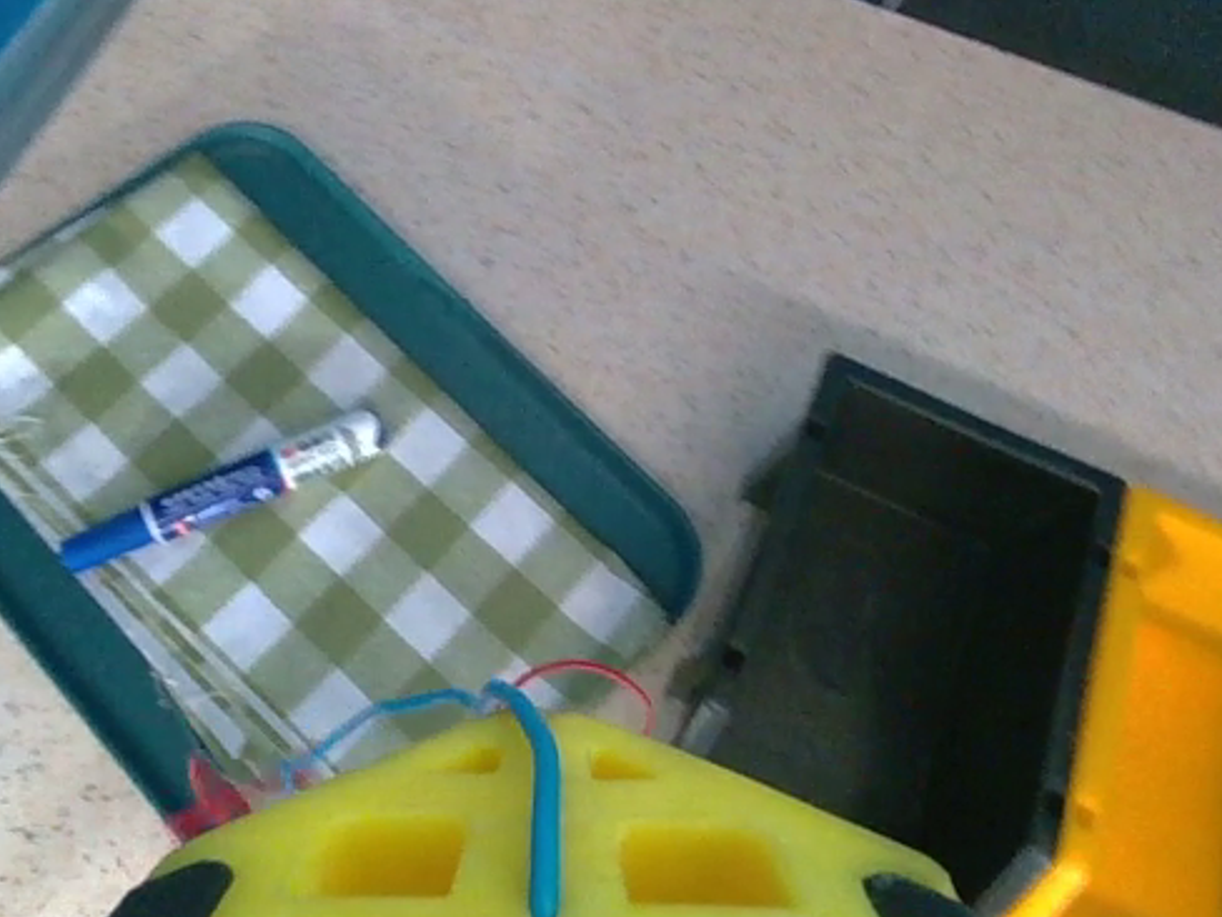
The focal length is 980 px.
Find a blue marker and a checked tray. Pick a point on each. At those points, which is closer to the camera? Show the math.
Blue marker: at (219, 489), depth ~ 37.4 cm
Checked tray: at (557, 432), depth ~ 42.0 cm
Comparison: 37.4 < 42.0
Closer: blue marker
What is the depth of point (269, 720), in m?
0.36
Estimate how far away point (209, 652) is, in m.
0.36
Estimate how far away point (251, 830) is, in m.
0.07
